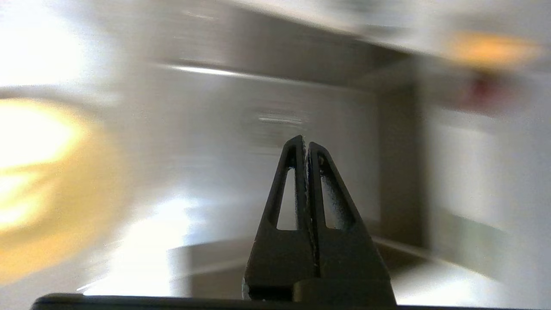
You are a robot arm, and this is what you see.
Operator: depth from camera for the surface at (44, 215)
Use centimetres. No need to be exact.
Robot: 23 centimetres
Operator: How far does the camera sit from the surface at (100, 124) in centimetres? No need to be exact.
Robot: 26 centimetres
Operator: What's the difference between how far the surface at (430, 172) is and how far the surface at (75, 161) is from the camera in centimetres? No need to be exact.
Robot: 31 centimetres
